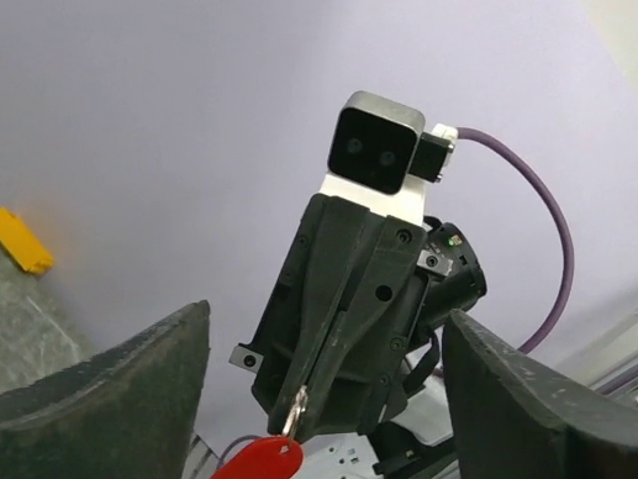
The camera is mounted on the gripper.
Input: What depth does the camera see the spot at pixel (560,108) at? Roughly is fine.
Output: Roughly 74 cm.
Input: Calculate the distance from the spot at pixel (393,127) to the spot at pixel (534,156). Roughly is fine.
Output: About 56 cm apart.
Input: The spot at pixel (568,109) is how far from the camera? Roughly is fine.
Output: Maybe 74 cm.
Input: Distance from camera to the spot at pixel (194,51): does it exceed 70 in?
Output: No.
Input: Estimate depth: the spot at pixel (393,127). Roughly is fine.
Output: 26 cm or so.
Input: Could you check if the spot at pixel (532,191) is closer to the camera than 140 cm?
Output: Yes.
